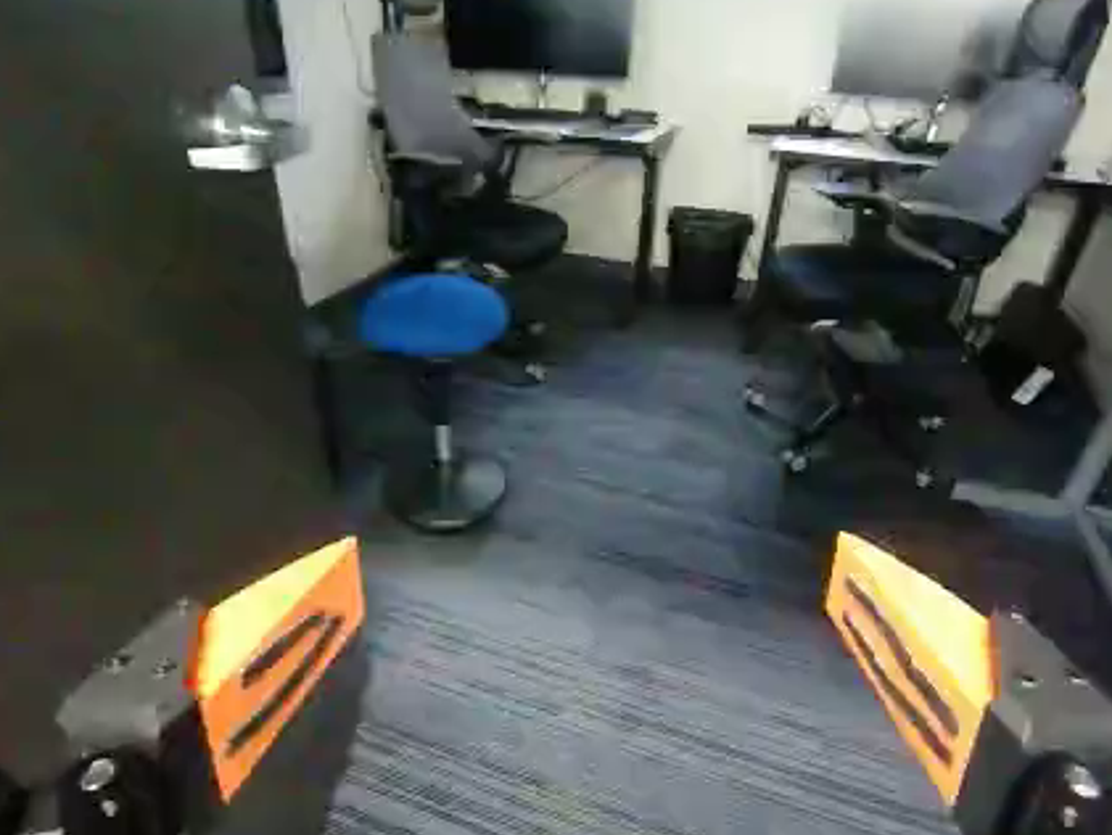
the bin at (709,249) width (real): 31.5 centimetres
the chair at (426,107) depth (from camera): 202.3 centimetres
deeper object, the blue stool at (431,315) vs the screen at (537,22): the screen
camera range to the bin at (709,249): 275.9 centimetres
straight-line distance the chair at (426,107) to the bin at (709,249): 131.5 centimetres
